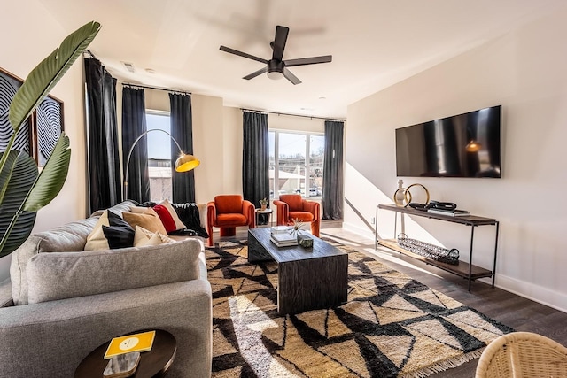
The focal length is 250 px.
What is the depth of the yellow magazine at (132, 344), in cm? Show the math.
Edges: (106, 349), (154, 340)
Actual size ~ 19.4 cm
Apparent size = sqrt((154 - 106)**2 + (349 - 340)**2) = 49 px
Depth = focal length * actual size / apparent size = 250 * 19.4 / 49 = 99.0 cm
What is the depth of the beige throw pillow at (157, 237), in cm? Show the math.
Edges: (133, 241), (175, 241)
Actual size ~ 28.2 cm
Apparent size = 175 - 133 = 42 px
Depth = focal length * actual size / apparent size = 250 * 28.2 / 42 = 167.9 cm
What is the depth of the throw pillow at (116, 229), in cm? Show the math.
Edges: (110, 210), (110, 248)
Actual size ~ 24.8 cm
Apparent size = 248 - 210 = 38 px
Depth = focal length * actual size / apparent size = 250 * 24.8 / 38 = 163.2 cm
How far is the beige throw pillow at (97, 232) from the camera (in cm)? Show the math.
Edges: (104, 210), (104, 250)
Actual size ~ 25.4 cm
Apparent size = 250 - 210 = 40 px
Depth = focal length * actual size / apparent size = 250 * 25.4 / 40 = 158.8 cm
